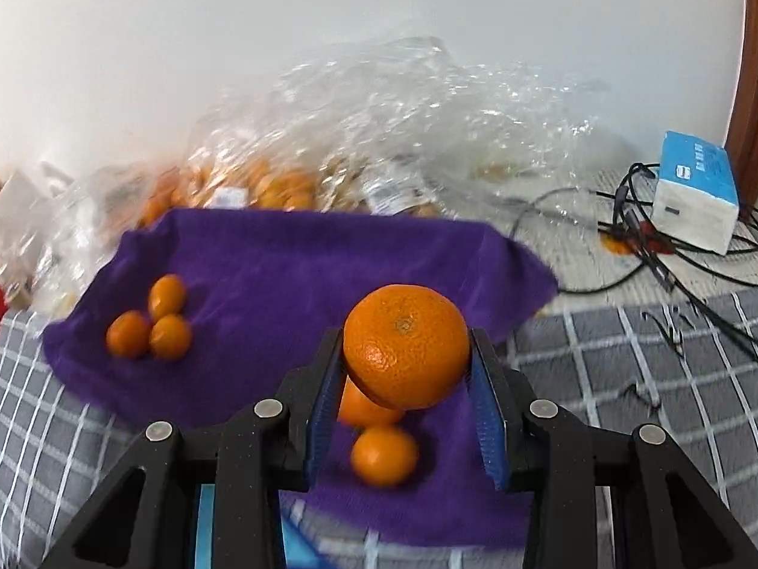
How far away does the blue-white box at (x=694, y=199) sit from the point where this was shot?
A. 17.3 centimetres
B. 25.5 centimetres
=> B
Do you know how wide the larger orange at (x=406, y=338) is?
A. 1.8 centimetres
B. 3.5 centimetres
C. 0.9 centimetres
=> B
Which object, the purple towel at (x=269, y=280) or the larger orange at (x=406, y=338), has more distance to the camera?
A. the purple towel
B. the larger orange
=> A
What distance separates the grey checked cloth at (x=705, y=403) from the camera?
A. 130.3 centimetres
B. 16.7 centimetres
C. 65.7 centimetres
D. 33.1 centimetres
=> B
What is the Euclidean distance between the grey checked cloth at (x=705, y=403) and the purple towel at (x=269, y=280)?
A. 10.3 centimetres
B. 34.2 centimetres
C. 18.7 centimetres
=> B
